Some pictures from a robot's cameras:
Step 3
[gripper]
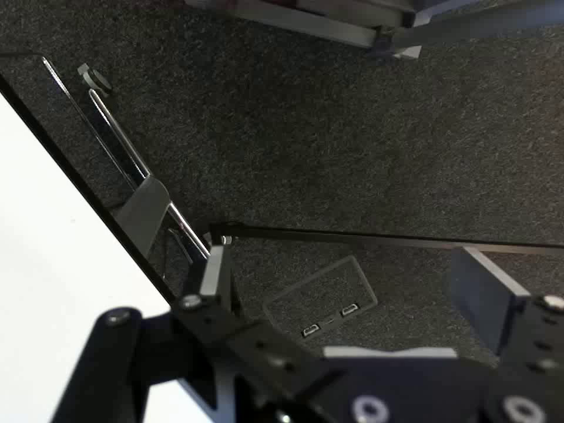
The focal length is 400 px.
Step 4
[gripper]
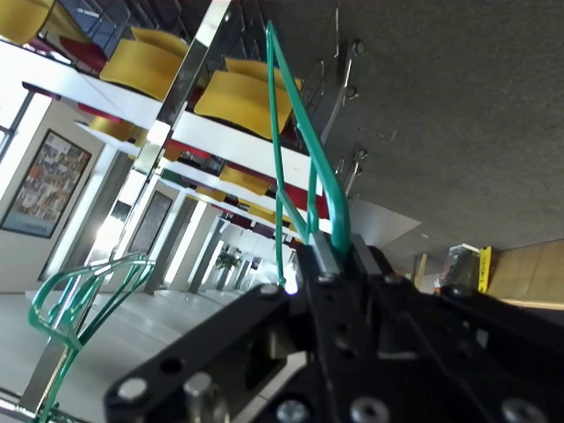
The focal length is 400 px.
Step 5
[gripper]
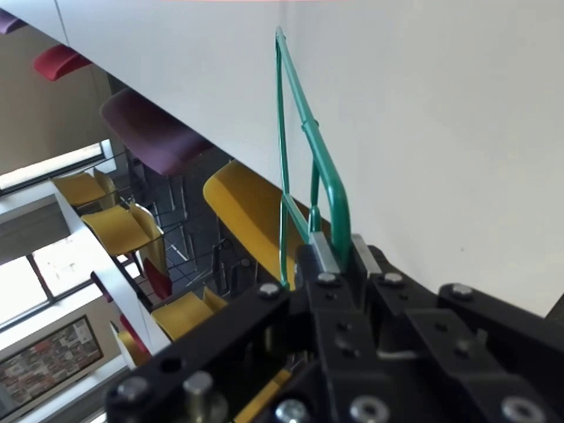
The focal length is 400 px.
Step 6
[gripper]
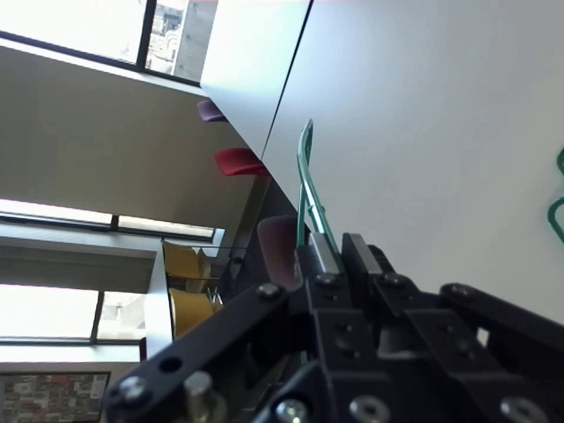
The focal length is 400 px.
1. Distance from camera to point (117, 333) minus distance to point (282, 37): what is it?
~115.3 inches
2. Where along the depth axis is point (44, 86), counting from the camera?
~108.2 inches
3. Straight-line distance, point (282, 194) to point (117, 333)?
~103.2 inches
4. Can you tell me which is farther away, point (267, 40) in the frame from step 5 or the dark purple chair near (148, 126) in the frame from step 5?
the dark purple chair near (148, 126) in the frame from step 5
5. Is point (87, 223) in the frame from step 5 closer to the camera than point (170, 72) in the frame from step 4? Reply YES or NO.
NO
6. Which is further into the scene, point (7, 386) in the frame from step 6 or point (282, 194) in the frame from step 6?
point (7, 386) in the frame from step 6
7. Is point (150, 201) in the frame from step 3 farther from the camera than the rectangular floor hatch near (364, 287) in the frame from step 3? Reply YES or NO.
NO
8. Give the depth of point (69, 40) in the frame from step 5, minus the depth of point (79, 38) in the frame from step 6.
-63.0 inches
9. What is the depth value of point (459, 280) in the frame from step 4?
~217.7 inches
